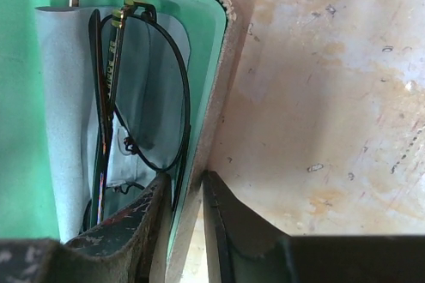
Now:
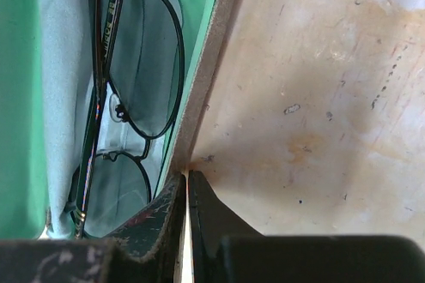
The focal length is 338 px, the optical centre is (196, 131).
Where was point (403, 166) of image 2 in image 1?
[417, 223]
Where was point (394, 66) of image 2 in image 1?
[414, 138]
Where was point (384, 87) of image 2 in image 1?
[404, 156]
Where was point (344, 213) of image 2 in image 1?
hidden
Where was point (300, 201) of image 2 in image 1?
hidden
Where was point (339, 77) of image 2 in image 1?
[362, 144]
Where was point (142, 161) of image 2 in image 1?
hidden
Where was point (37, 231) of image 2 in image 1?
hidden
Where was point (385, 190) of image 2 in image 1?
hidden
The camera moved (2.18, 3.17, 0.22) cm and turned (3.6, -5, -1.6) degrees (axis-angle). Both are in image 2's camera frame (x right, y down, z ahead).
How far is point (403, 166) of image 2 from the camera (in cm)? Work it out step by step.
Match in image 1: (417, 223)
Lens distortion: small
Corrected for the turn = (417, 223) rotated by (-3.6, 5, 1.6) degrees = (464, 260)
Disparity in y = 260 - 166 = 94 px
Pixels from centre = 260 - 131 = 129 px
Depth = (focal length × move down - pixels from centre × move ahead) / disparity = (338 × 3.17 - 129 × 0.22) / 94 = (1071.46 - 28.38) / 94 = 1043.08 / 94 = 11.1 cm
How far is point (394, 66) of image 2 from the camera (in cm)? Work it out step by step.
Match in image 1: (414, 138)
Lens distortion: small
Corrected for the turn = (414, 138) rotated by (-3.6, 5, 1.6) degrees = (459, 167)
Disparity in y = 167 - 66 = 101 px
Pixels from centre = 167 - 131 = 36 px
Depth = (focal length × move down - pixels from centre × move ahead) / disparity = (338 × 3.17 - 36 × 0.22) / 101 = (1071.46 - 7.92) / 101 = 1063.54 / 101 = 10.5 cm
